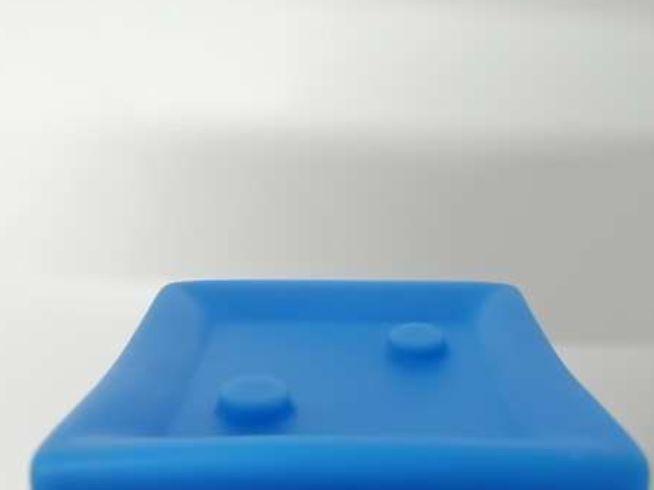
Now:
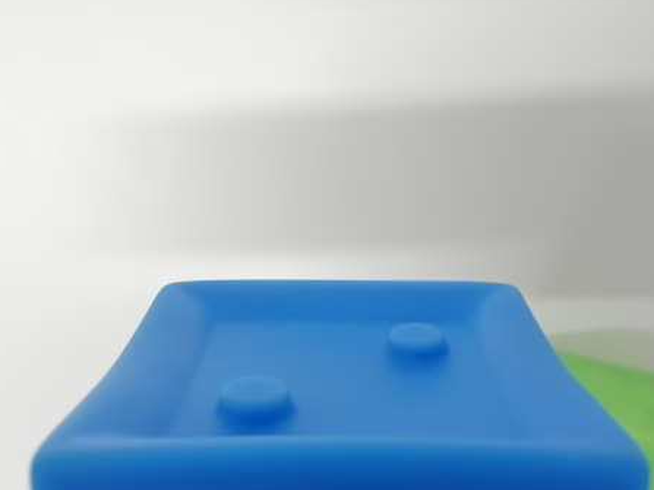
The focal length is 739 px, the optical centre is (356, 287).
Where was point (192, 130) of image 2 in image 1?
[329, 253]
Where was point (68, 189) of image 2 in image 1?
hidden
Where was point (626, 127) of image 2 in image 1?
out of view
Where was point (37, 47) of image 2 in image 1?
[180, 151]
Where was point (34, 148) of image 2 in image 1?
[159, 251]
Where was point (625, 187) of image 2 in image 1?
out of view
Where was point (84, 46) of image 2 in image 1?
[231, 156]
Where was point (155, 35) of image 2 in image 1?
[308, 154]
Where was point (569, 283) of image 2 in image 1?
out of view
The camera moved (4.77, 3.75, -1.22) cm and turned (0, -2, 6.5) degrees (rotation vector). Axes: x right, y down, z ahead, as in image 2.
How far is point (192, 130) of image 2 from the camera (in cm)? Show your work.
In image 1: (329, 253)
Lens distortion: small
With the camera's turn undone = (329, 253) rotated by (0, 2, -6.5) degrees = (351, 255)
Parallax in x = 351 - 192 = 159 px
Pixels from centre = 351 - 356 = -5 px
Depth = (focal length × move right - pixels from centre × move ahead) / parallax = (739 × 4.77 - (-5) × (-1.22)) / 159 = (3525.03 - 6.1) / 159 = 3518.93 / 159 = 22.1 cm
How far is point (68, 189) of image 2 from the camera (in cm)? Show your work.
In image 1: hidden, so can't triangulate
Estimated depth ≈ 22.7 cm
